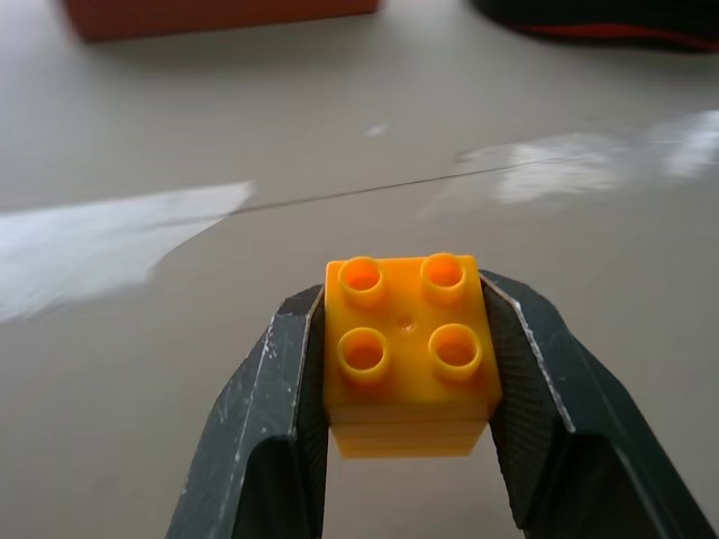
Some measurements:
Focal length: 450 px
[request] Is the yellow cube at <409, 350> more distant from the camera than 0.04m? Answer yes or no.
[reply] Yes
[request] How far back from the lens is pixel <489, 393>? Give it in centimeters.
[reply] 7.6cm
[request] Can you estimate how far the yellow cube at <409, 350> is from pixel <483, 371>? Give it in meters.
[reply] 0.014m
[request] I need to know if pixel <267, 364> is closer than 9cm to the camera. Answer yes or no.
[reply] Yes
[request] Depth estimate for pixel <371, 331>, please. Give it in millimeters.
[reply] 80mm
